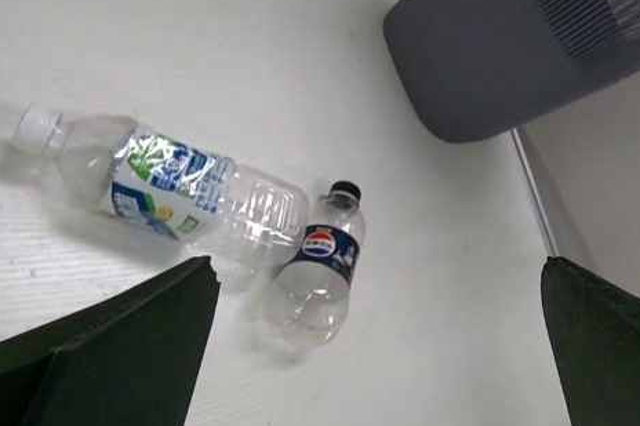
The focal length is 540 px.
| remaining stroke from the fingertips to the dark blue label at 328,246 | 16.9 centimeters |
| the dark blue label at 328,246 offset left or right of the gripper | 4.9 centimeters to the left |
